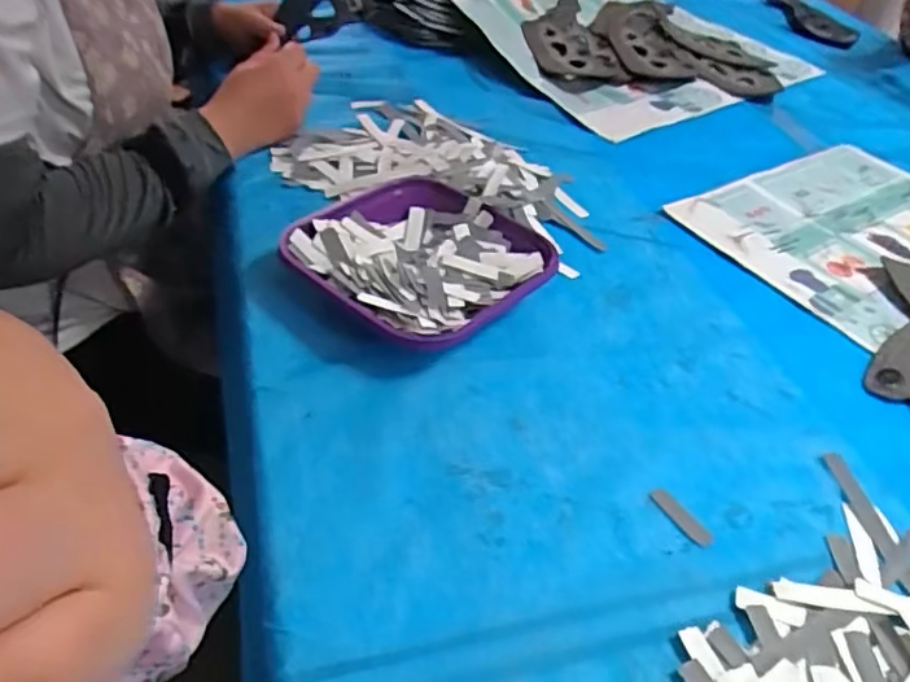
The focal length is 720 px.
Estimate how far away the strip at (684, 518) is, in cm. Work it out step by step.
Edge pixels: (652, 490), (709, 545)
Physical size ~ 5.1 cm
Size in the image = sqrt((709 - 652)**2 + (545 - 490)**2) = 79 px
Depth = focal length * physical size / size in the image = 720 * 5.1 / 79 = 46.5 cm
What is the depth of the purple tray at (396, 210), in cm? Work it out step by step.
Edge pixels: (280, 240), (557, 270)
Physical size ~ 23.6 cm
Size in the image = sqrt((557 - 280)**2 + (270 - 240)**2) = 279 px
Depth = focal length * physical size / size in the image = 720 * 23.6 / 279 = 60.9 cm
